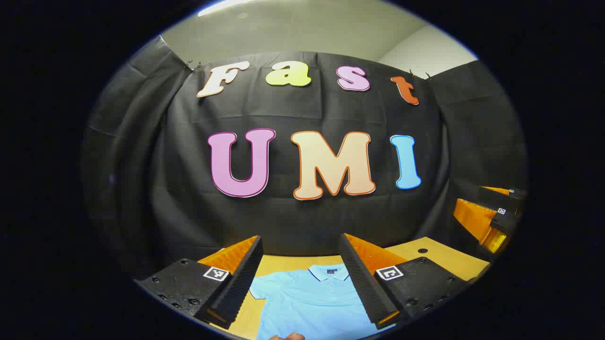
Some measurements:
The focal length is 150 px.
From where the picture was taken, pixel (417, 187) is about 0.56 m away.
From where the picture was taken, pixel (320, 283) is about 0.36 m away.
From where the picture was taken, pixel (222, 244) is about 0.57 m away.
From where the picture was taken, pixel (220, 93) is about 0.65 m away.
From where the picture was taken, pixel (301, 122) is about 0.62 m away.
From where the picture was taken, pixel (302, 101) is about 0.64 m away.
